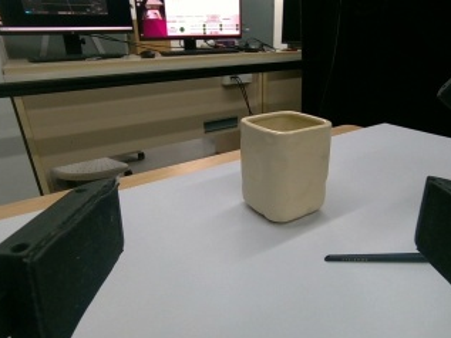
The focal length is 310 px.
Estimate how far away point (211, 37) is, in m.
1.815
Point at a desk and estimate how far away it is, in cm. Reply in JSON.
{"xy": [148, 110], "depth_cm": 145.9}
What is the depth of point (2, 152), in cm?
117.9
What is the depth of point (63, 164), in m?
1.353
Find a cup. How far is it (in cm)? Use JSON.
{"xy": [285, 166], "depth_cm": 31.2}
